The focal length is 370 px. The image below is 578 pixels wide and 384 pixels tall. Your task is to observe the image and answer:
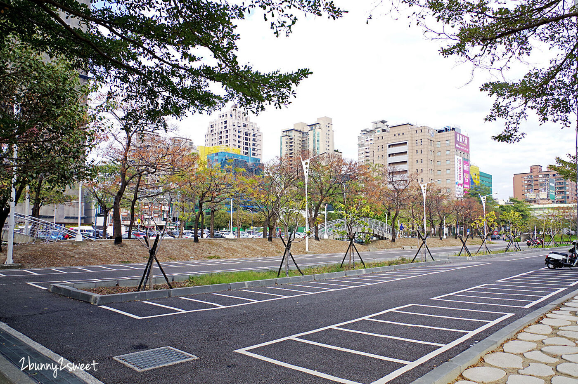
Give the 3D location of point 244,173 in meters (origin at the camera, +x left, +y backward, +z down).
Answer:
(4.43, -36.53, -1.88)

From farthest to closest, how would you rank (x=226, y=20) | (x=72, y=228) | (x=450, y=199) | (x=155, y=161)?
(x=450, y=199) → (x=72, y=228) → (x=155, y=161) → (x=226, y=20)

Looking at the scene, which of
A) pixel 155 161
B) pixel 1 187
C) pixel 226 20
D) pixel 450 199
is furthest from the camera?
pixel 450 199

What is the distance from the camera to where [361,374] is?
424 cm

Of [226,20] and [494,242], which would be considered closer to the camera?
[226,20]

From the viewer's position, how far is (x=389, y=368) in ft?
14.7

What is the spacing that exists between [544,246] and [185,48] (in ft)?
157

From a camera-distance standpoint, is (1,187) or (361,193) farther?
(361,193)

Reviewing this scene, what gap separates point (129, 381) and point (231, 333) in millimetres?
2188

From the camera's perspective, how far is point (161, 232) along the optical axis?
34.1 ft

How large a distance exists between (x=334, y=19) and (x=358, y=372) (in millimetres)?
5674

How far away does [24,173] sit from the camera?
762cm

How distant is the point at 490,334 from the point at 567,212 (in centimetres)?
6190

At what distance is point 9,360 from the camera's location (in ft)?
15.1

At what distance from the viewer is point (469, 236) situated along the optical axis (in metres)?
68.5

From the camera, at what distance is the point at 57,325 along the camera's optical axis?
6.37 metres

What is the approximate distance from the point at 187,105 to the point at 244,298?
4.92 metres

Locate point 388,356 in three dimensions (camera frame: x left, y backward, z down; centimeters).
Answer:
(-131, -489, 219)

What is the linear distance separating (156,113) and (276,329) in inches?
212

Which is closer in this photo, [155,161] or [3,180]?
[3,180]

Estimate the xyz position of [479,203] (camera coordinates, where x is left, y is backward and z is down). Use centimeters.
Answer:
(-3327, -6450, 195)

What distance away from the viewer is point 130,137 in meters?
21.0

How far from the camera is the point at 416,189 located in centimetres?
5069
